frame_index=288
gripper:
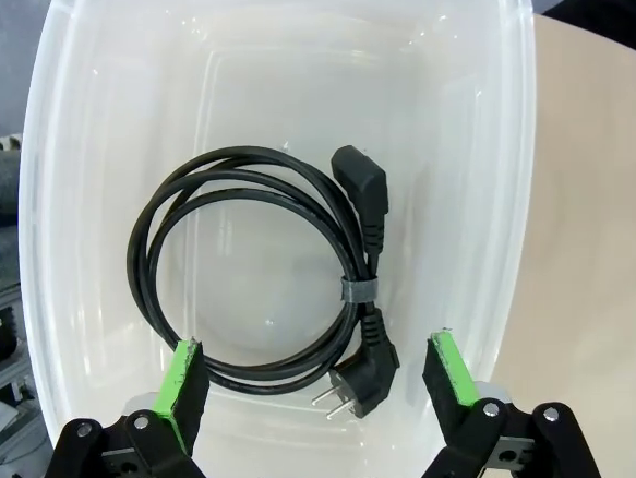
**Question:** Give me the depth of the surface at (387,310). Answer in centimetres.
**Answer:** approximately 25.1 centimeters

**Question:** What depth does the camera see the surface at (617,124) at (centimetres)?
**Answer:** approximately 22.3 centimeters

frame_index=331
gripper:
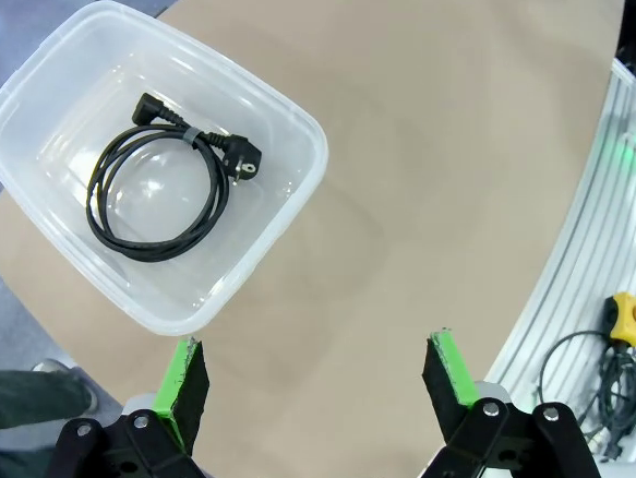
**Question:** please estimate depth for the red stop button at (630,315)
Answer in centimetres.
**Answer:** approximately 51.0 centimeters

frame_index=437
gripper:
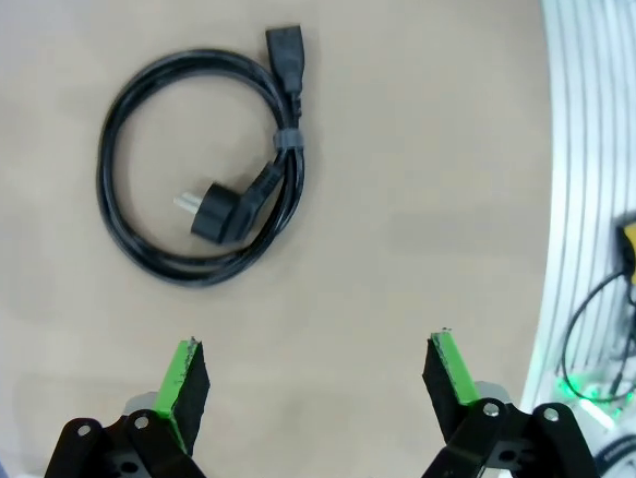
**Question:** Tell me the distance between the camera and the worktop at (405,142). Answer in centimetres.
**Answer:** approximately 26.6 centimeters

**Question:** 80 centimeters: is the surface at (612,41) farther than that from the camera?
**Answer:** no

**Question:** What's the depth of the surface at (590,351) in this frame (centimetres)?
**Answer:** approximately 48.3 centimeters

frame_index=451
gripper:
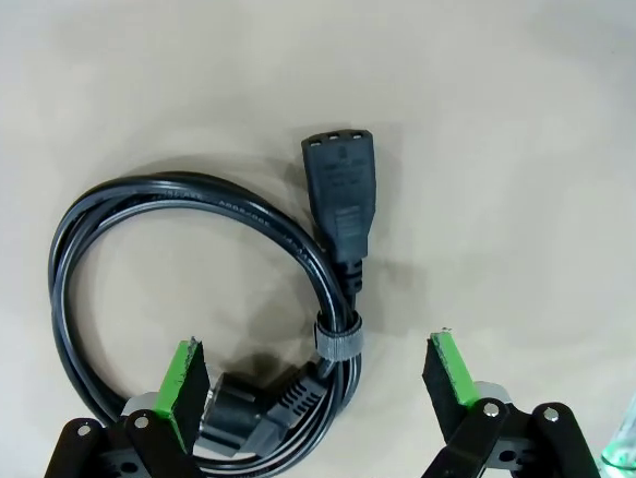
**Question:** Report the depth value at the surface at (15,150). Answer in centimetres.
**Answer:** approximately 13.9 centimeters

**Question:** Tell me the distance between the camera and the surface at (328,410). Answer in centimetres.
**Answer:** approximately 15.7 centimeters

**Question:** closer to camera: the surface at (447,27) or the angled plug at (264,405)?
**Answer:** the surface at (447,27)

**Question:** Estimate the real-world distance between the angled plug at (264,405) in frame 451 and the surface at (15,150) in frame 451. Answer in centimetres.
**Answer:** approximately 16.1 centimeters

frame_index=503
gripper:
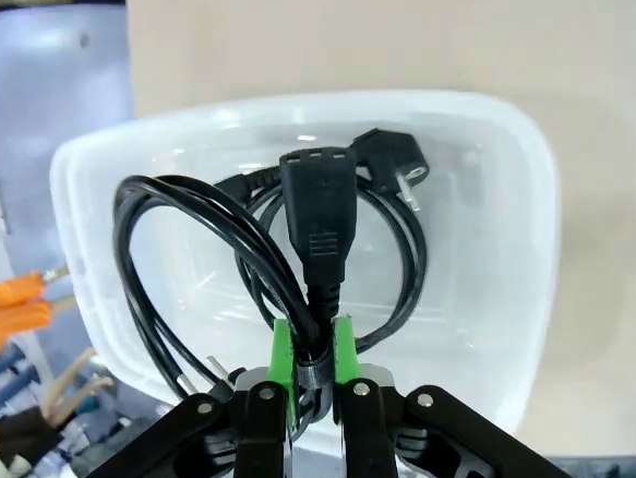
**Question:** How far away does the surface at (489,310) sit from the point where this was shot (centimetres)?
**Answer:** approximately 27.6 centimeters

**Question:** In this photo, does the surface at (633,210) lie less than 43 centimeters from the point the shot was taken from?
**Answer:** yes

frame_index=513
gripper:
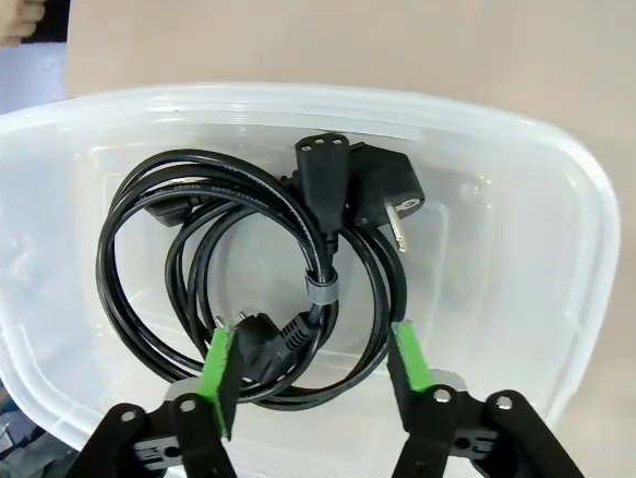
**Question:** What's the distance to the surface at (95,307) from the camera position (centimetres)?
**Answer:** approximately 28.7 centimeters

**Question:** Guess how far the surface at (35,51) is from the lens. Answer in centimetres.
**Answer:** approximately 127.0 centimeters

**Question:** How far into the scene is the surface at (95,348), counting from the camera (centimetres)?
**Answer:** approximately 28.5 centimeters

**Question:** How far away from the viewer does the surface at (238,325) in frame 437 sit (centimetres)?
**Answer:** approximately 28.8 centimeters

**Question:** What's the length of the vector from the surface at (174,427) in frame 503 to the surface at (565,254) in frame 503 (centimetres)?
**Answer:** approximately 27.0 centimeters

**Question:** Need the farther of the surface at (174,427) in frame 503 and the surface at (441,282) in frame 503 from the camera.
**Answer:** the surface at (441,282) in frame 503

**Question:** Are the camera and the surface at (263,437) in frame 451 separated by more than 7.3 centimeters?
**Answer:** yes

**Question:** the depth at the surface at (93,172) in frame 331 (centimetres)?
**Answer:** approximately 37.2 centimeters

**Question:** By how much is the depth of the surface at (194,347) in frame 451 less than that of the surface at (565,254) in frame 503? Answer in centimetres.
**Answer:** 12.0 centimeters

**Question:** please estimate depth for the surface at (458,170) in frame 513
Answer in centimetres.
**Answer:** approximately 20.6 centimeters

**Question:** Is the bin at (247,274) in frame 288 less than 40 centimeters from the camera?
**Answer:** yes

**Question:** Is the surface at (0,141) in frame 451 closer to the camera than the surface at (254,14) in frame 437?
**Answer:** yes

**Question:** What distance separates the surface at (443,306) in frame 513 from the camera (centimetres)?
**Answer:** approximately 22.9 centimeters

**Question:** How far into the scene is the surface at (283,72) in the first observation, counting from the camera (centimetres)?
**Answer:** approximately 23.0 centimeters

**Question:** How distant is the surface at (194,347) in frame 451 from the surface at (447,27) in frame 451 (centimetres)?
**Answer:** approximately 14.5 centimeters

